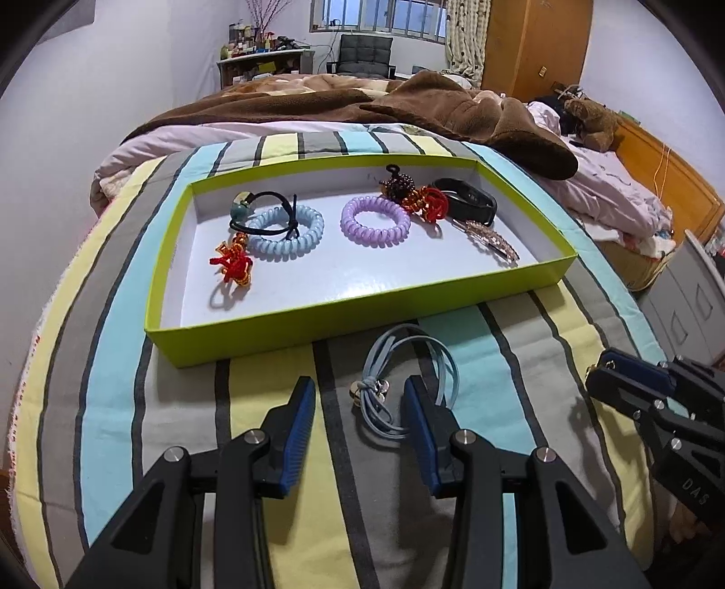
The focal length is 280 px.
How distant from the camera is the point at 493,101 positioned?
49.3 centimetres

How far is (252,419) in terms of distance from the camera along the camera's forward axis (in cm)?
11.5

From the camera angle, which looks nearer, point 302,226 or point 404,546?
point 404,546

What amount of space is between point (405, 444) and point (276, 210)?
0.178m

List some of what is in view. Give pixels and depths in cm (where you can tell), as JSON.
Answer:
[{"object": "striped blanket", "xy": [113, 362]}, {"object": "rhinestone clip", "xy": [492, 240], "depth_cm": 19.9}, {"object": "pale blue cord bracelet", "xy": [407, 375]}, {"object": "black band", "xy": [466, 199]}, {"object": "purple coil hair tie", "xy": [374, 222]}, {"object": "lime-green tray", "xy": [363, 312], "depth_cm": 13.0}]

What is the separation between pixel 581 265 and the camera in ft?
0.681

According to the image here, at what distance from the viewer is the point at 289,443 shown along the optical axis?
0.077 m

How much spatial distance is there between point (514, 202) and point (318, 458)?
0.835 feet

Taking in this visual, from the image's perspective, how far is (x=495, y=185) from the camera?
231mm

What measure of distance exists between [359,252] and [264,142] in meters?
0.250

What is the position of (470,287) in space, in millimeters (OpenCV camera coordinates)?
(61, -13, 143)

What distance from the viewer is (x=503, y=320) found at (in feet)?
0.526

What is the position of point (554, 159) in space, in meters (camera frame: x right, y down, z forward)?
(0.425, -0.331, 0.423)

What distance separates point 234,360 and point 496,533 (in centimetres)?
13.1

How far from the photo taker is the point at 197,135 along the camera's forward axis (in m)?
0.421

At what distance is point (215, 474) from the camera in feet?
0.210

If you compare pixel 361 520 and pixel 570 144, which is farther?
pixel 570 144

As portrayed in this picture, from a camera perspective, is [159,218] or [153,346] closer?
[153,346]
